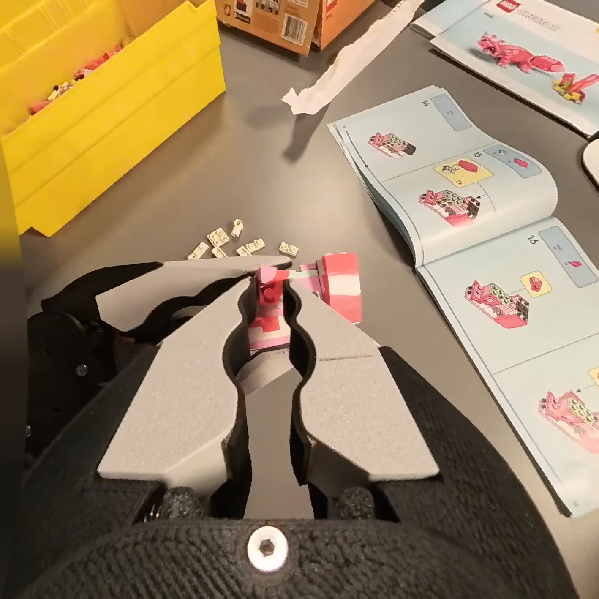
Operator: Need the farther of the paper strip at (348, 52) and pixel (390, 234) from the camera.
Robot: The paper strip at (348, 52) is deeper.
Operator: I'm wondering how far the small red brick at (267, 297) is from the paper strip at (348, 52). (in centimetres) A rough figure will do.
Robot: It comes to 38 cm.
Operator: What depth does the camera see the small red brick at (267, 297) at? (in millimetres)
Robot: Maybe 149 mm.
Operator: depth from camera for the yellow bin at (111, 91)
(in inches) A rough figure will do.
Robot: Estimated at 12 in.
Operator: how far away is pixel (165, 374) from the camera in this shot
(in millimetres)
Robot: Looks like 83 mm.
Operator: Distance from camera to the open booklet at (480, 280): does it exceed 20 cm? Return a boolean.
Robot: True
